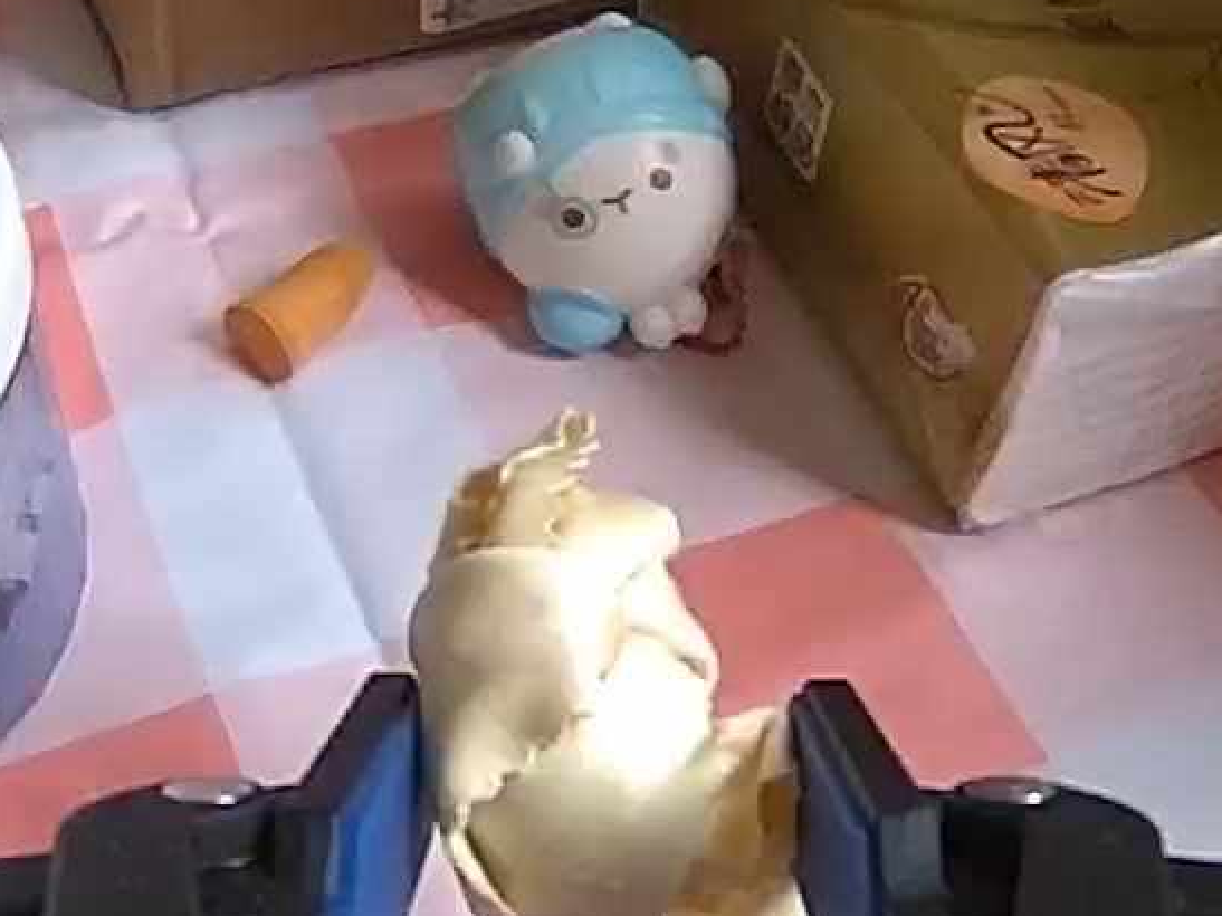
If each had a box made to fit it snugly and you swapped their boxes, which would rattle around loosely, the gold tissue pack at pixel (x=1037, y=119) or the blue plush toy at pixel (x=602, y=208)?
Options: the blue plush toy | the gold tissue pack
=> the blue plush toy
To put a marker next to the blue plush toy at pixel (x=602, y=208) on the side farthest from the gold tissue pack at pixel (x=1037, y=119), should it go on the right or left of the blue plush toy at pixel (x=602, y=208) in the photo?
Options: left | right
=> left
At the same distance, could all of the gold tissue pack at pixel (x=1037, y=119) be captured in a frame sized to just contain the blue plush toy at pixel (x=602, y=208)?
Options: no | yes
=> no
To grab the blue plush toy at pixel (x=602, y=208) from the side while staying clear of the gold tissue pack at pixel (x=1037, y=119), approach from its right or left side, camera's view?
Options: left | right
=> left
